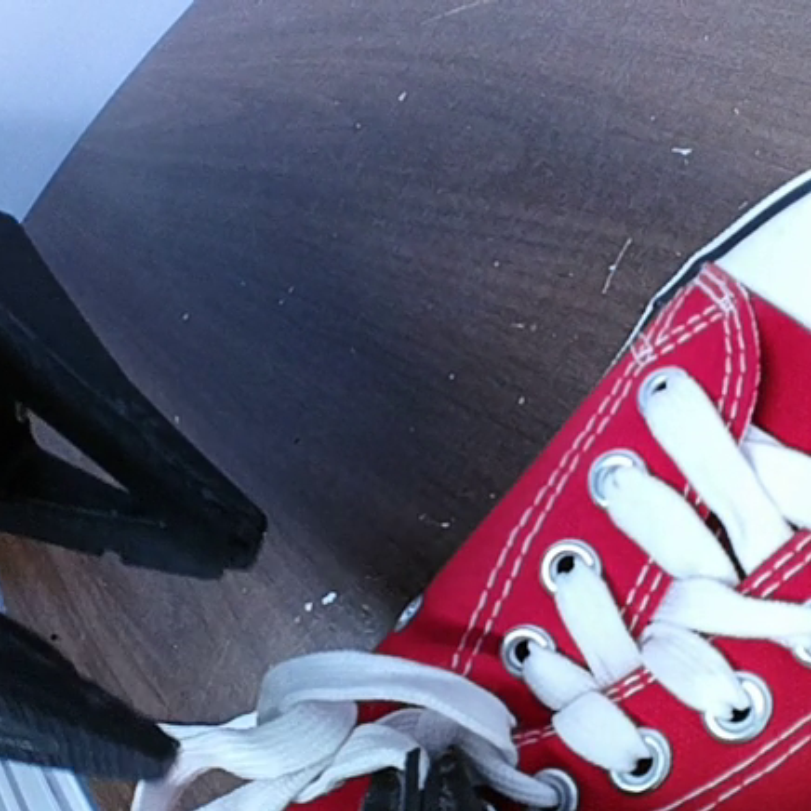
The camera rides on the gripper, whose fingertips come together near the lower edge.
1. What move in the plane normal to the approach direction makes the tool tip face the red shoe located at [713, 678] head-on (centimetres)?
right 4.0 and up 2.7
2. What distance is the red shoe located at [713, 678] from the camera at (centimetres)?
7.6
